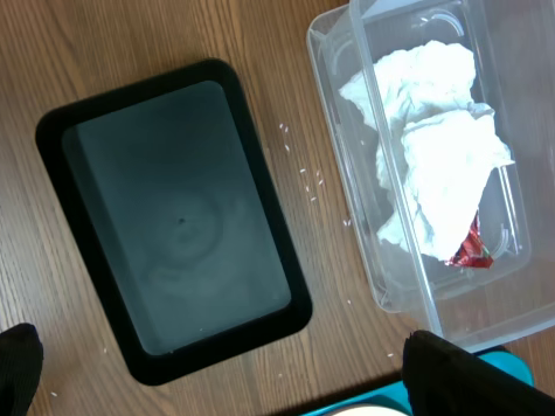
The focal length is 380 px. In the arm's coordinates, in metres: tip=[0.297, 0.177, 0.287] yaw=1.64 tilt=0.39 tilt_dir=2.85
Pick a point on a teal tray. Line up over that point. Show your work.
Teal tray: pixel (388, 396)
Spot straight below the gripper: (182, 217)
Offset right in the image ≈ 0.232 m
Offset up in the image ≈ -0.205 m
Image right, in the arm's axes = (cos(yaw), sin(yaw)) = (cos(1.64), sin(1.64)) = (-0.069, 0.998)
Image up, in the arm's axes = (-sin(yaw), cos(yaw)) = (-0.998, -0.069)
Move = offset right × image right + offset up × image up = 0.232 × (-0.069, 0.998) + (-0.205) × (-0.998, -0.069) = (0.189, 0.246) m
Goal = tip + move = (0.297, 0.177) + (0.189, 0.246) = (0.486, 0.423) m
Length of the move = √(0.189² + 0.246²) = 0.310 m
Lined up before the move (within 0.02 m)? 0.310 ≥ 0.02, so no
